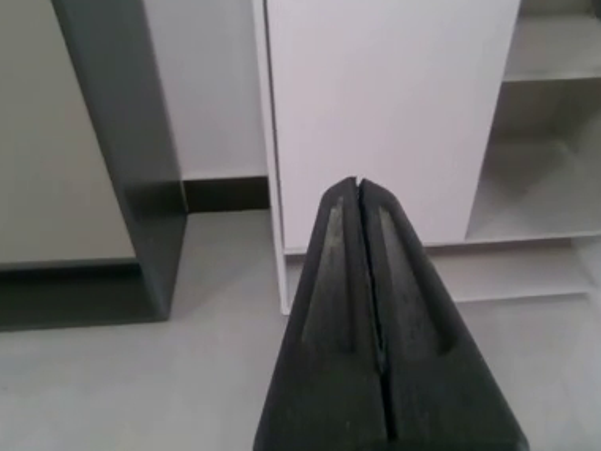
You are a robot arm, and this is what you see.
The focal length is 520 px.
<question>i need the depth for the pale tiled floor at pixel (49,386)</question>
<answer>About 701 mm from the camera.</answer>
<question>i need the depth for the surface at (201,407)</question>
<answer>About 671 mm from the camera.</answer>
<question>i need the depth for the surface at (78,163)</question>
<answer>About 583 mm from the camera.</answer>
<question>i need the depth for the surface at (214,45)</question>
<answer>About 762 mm from the camera.</answer>
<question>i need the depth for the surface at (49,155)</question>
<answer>About 573 mm from the camera.</answer>
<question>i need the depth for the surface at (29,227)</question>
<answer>About 635 mm from the camera.</answer>
